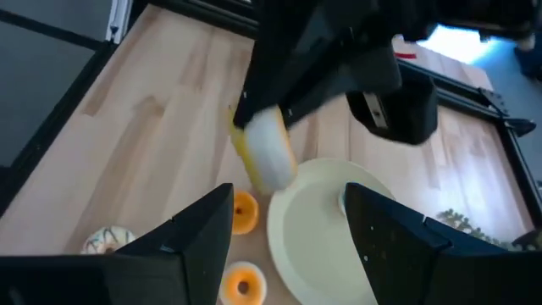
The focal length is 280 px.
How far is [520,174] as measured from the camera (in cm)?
51.2

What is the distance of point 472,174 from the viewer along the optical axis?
483 mm

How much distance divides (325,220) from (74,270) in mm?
339

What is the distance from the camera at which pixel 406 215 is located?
76mm

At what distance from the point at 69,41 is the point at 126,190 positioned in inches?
9.20

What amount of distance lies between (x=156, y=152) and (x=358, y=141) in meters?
0.301

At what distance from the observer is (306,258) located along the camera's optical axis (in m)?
0.319

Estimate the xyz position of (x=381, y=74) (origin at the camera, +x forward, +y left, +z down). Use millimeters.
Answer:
(135, -55, -37)

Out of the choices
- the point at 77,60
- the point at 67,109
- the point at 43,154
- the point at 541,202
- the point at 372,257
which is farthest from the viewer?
the point at 541,202

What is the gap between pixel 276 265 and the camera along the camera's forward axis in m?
0.288

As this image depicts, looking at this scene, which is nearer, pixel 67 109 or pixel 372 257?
pixel 372 257

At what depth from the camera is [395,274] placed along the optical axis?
0.240ft

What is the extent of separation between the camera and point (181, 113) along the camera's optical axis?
37.1cm

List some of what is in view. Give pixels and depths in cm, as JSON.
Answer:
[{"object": "beige plate", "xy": [318, 222], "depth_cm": 34.6}]

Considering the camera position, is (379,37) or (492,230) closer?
(379,37)

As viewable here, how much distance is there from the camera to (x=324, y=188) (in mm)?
372

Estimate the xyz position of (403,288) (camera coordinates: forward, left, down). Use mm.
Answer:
(70, -34, 35)

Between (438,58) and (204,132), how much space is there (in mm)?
587
